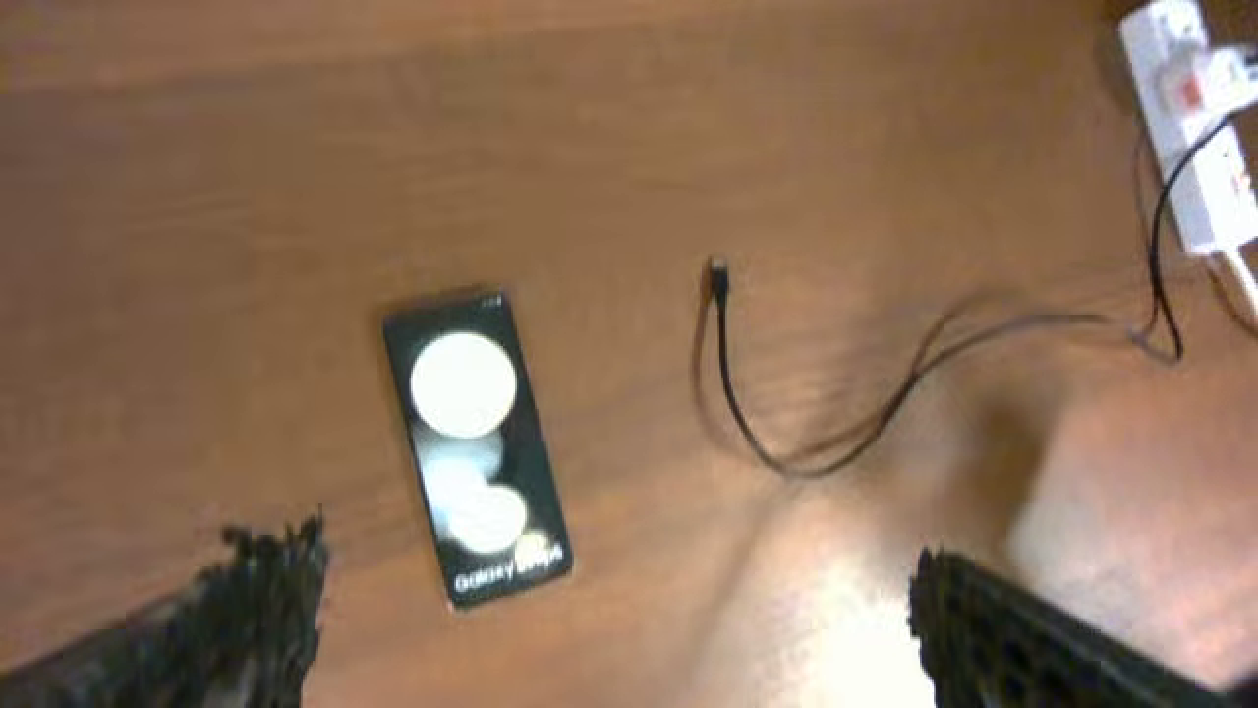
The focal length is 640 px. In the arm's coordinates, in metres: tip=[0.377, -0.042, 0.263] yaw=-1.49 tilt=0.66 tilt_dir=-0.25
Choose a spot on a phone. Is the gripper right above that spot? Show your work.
Phone: pixel (478, 449)
Spot straight below the gripper: (506, 489)
Offset right in the picture ≈ -0.015 m
Offset up in the picture ≈ 0.022 m
Picture right, in the arm's axes = (cos(yaw), sin(yaw)) = (cos(-1.49), sin(-1.49)) = (0.081, -0.997)
Picture up, in the arm's axes = (-sin(yaw), cos(yaw)) = (0.997, 0.081)
Move = offset right · picture right + offset up · picture up = -0.015 · (0.081, -0.997) + 0.022 · (0.997, 0.081) = (0.021, 0.017) m
Target = tip + move = (0.377, -0.042) + (0.021, 0.017) = (0.398, -0.025) m
Distance to move = √(0.021² + 0.017²) = 0.027 m
Lined up (within 0.02 m)? 0.027 ≥ 0.02, so no
